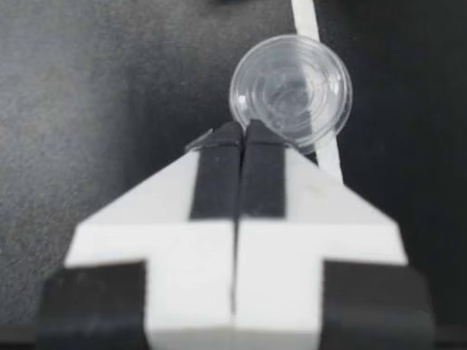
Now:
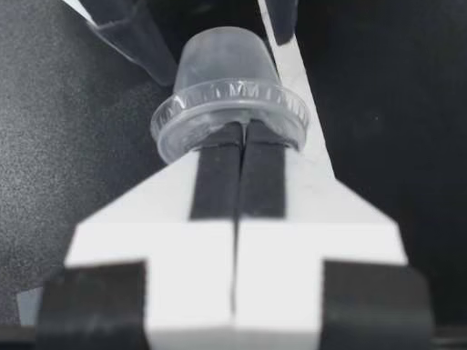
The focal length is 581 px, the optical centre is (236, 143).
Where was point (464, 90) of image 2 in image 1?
[448, 134]
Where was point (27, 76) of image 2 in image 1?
[99, 74]
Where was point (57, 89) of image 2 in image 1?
[124, 88]
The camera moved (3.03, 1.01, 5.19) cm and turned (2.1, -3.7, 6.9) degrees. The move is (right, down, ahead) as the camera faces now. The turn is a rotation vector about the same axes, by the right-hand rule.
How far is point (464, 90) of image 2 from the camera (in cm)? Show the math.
Match in image 1: (448, 134)
Lens distortion: small
Corrected for the turn = (448, 134) rotated by (-2.1, 3.7, -6.9) degrees = (490, 127)
Disparity in y = 127 - 90 = 37 px
Pixels from centre = 127 - 143 = -16 px
Depth = (focal length * move down - pixels from centre * move ahead) / disparity = (581 * 1.01 - (-16) * 5.19) / 37 = (586.81 - (-83.04)) / 37 = 669.85 / 37 = 18.1 cm
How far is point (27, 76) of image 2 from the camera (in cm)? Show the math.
Match in image 1: (99, 74)
Lens distortion: small
Corrected for the turn = (99, 74) rotated by (-2.1, 3.7, -6.9) degrees = (132, 111)
Disparity in x = 132 - 27 = 105 px
Pixels from centre = 132 - 236 = -104 px
Depth = (focal length * move right - pixels from centre * move ahead) / disparity = (581 * 3.03 - (-104) * 5.19) / 105 = (1760.43 - (-539.76)) / 105 = 2300.19 / 105 = 21.9 cm
